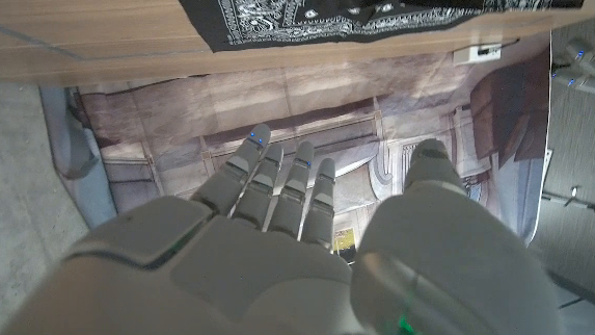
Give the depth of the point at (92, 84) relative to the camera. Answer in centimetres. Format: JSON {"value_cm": 65.7}
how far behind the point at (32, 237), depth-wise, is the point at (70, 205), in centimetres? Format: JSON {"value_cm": 12.3}
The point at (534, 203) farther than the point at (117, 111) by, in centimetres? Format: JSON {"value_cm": 35.4}
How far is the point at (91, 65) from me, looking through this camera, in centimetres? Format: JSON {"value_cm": 48.0}
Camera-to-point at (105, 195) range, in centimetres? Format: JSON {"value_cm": 69.0}
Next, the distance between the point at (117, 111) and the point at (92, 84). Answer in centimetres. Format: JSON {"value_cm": 8.3}
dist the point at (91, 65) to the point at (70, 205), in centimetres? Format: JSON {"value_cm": 39.8}
